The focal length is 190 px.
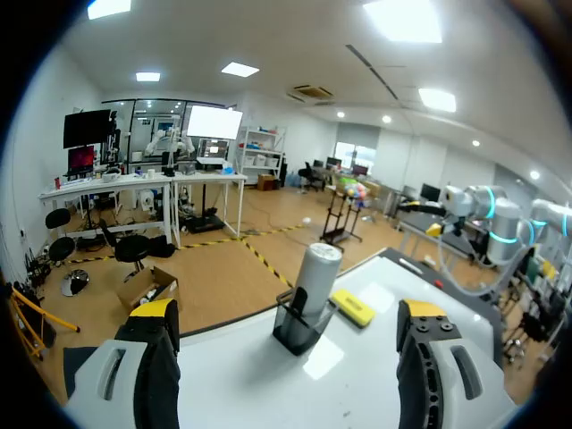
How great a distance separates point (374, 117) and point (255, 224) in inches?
159.70

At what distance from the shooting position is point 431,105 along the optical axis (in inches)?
84.47

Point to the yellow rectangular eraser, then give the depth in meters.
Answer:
(353, 307), 0.369 meters

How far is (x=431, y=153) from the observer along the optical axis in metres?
3.665

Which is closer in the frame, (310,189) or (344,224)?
(344,224)

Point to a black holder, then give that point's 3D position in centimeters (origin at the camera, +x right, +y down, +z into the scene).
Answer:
(299,326), at (1.3, 15.2, 24.2)

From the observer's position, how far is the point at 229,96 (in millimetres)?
4507

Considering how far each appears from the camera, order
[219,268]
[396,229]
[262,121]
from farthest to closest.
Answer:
[262,121], [396,229], [219,268]

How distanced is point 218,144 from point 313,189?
14.270 feet

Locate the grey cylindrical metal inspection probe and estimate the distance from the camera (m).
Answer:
(316, 278), 0.225 m

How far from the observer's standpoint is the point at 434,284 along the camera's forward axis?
1.761 ft

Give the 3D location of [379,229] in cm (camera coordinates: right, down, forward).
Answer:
(187.3, 17.2, 368.8)

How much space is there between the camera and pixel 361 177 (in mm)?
5040

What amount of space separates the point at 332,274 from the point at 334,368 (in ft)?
0.632

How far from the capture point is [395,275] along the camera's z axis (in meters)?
0.566

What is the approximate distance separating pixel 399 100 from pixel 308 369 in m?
4.087

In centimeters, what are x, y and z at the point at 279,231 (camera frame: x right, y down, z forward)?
(-15.5, 15.0, 261.0)

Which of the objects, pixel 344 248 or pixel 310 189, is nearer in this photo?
pixel 344 248

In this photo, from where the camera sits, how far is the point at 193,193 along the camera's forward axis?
3656 millimetres

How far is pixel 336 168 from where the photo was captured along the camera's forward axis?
5.711 metres
